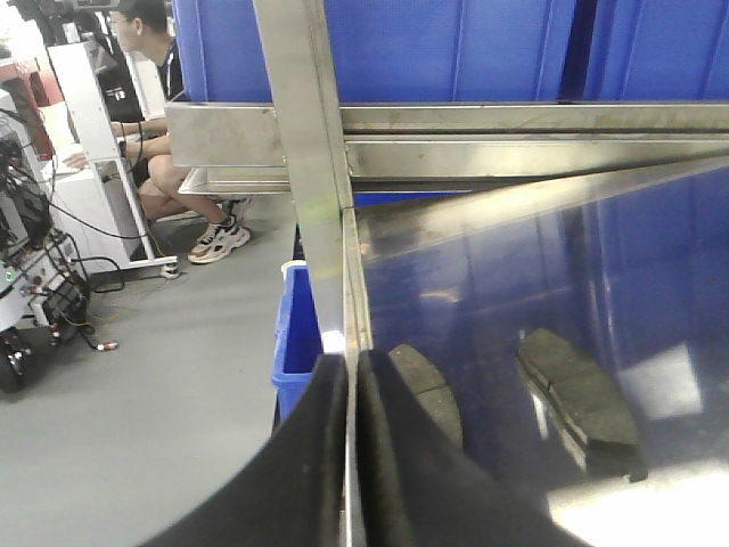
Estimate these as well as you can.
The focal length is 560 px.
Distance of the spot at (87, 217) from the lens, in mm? 2351 millimeters
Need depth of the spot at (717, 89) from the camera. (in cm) 66.2 centimeters
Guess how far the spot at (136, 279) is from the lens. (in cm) 239.6 centimeters
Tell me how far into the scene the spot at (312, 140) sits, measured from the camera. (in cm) 60.8 centimeters
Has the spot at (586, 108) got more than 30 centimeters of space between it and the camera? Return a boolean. True
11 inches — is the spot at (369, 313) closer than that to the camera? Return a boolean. False
